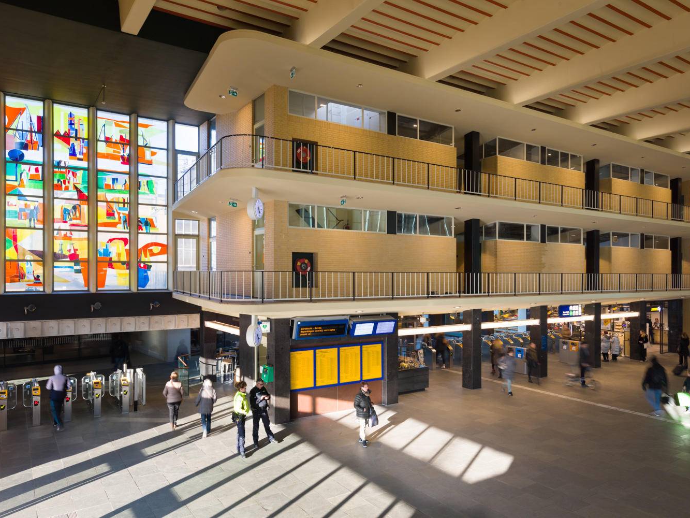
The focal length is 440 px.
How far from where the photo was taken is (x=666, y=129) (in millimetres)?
16792

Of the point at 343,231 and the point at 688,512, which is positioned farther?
the point at 343,231

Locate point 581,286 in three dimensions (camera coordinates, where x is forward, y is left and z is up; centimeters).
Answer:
(1911, -1019, -117)

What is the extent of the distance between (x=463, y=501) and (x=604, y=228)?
16.5 meters

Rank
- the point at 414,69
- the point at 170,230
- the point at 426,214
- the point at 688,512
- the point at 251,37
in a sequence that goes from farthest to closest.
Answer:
1. the point at 170,230
2. the point at 426,214
3. the point at 414,69
4. the point at 251,37
5. the point at 688,512

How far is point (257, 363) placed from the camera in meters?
12.3

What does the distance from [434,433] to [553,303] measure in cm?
900

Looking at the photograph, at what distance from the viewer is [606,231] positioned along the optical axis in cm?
2059

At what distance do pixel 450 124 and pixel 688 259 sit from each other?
18.4 metres

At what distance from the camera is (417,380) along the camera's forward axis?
14754 millimetres

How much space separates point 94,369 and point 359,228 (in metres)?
13.1

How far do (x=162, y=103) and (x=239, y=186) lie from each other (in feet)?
26.6

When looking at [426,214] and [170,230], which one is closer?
[426,214]

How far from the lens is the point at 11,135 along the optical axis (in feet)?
52.0

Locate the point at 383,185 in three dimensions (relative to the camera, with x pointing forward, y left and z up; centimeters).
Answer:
(1162, -100, 192)

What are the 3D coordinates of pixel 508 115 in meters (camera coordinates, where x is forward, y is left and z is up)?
(14.19, -5.23, 4.58)

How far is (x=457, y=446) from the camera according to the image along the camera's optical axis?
9.86 m

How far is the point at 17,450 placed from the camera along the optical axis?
9.61 meters

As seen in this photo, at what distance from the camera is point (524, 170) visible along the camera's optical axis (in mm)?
17113

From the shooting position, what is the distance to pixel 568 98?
1511 centimetres

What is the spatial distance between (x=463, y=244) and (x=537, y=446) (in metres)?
11.9

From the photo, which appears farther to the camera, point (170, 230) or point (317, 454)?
point (170, 230)

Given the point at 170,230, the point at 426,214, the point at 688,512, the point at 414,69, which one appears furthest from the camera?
the point at 170,230
